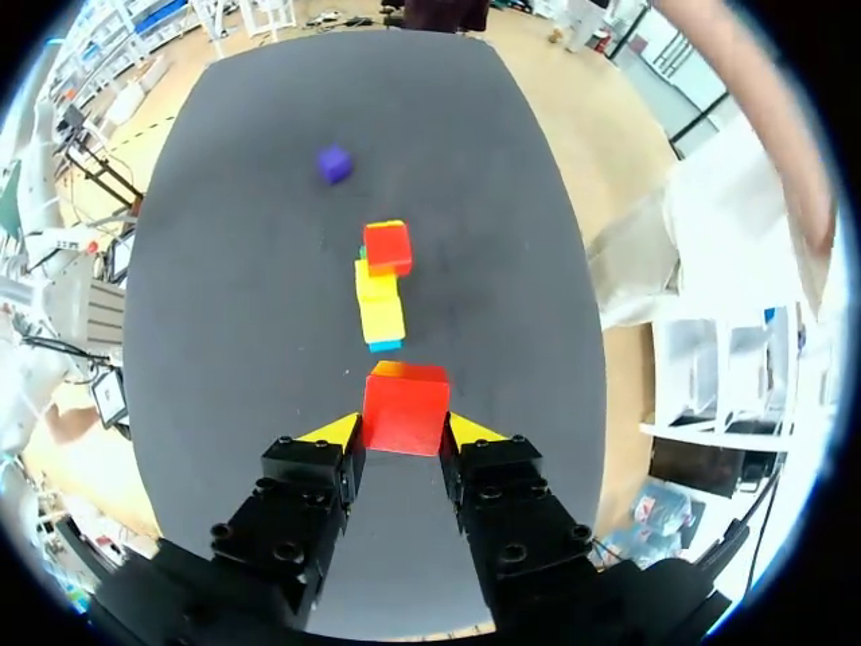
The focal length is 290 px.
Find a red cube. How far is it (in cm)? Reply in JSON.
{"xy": [405, 411], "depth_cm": 9.4}
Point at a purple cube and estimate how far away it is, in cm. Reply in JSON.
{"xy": [332, 162], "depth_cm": 29.0}
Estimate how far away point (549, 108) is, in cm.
135.5
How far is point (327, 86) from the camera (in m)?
0.345
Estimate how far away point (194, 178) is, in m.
0.296
